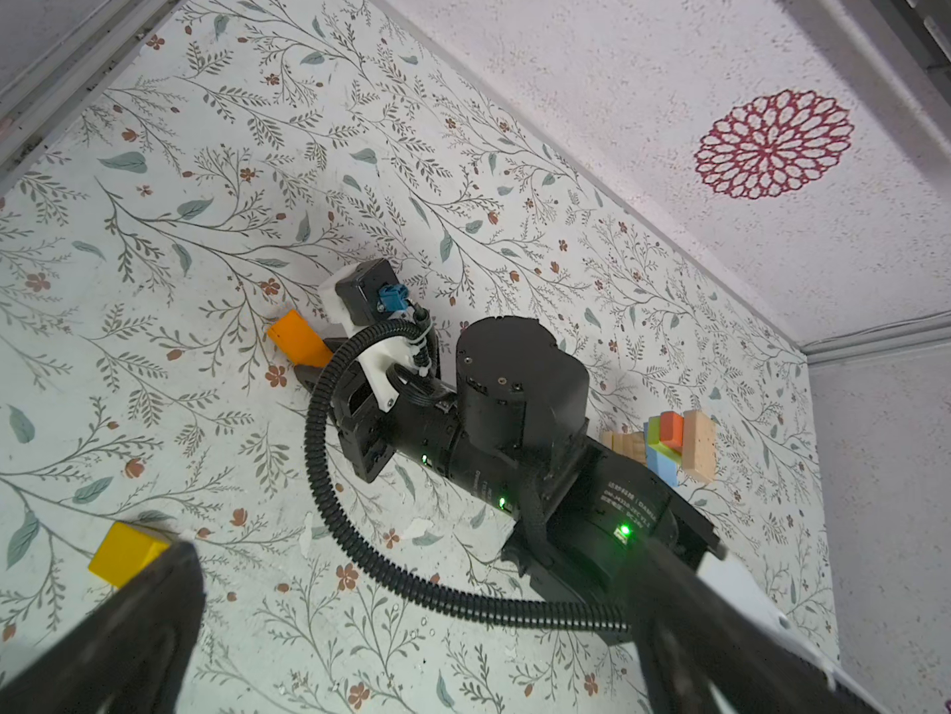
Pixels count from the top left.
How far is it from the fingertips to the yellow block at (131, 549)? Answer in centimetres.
Around 28.7 cm

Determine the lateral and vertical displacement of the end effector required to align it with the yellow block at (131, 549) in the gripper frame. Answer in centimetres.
18.4 cm left / 17.2 cm down

